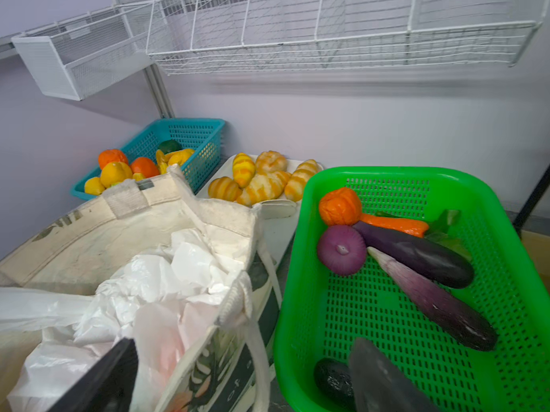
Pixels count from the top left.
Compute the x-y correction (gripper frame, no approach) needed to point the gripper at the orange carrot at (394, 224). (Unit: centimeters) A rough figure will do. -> Right by 26 centimeters, then down by 15 centimeters
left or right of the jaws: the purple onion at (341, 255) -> Right
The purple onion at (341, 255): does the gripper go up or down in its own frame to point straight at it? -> Down
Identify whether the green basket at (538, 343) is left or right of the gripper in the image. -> Right
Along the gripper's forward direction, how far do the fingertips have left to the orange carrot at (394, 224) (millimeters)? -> 321 millimeters
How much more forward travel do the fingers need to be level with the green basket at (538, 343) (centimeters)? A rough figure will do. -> 10 centimeters
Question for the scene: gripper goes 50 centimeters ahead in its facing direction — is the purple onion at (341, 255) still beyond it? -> Nope
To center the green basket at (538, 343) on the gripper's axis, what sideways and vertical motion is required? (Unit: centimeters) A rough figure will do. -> Right by 28 centimeters, then down by 14 centimeters
